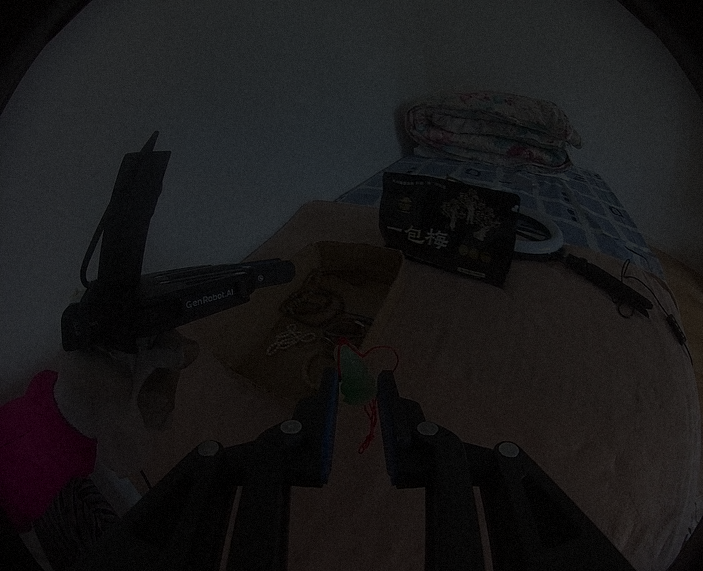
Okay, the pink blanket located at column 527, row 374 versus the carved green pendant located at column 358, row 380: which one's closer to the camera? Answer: The carved green pendant.
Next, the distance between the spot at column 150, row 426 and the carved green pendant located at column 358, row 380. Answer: 157 millimetres.
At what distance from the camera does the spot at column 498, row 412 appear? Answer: 250 millimetres.
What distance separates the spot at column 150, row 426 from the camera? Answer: 137 millimetres.
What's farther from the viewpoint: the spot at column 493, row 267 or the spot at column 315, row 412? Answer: The spot at column 493, row 267.
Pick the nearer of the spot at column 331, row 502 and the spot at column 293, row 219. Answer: The spot at column 331, row 502.
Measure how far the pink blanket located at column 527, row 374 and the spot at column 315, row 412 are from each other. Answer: 297 millimetres.
